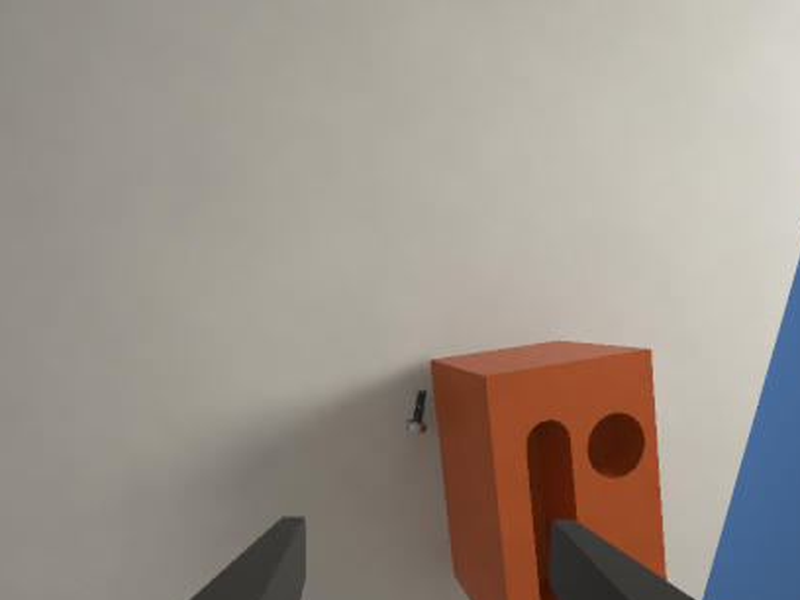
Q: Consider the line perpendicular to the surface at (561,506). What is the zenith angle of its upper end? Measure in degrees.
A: 90
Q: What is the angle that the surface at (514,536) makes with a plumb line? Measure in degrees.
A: 90
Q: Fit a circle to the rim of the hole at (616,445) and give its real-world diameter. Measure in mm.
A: 31
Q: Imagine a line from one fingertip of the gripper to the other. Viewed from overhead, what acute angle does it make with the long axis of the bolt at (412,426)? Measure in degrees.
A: 81
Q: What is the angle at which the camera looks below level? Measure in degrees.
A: 75
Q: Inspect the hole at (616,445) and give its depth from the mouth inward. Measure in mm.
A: 19
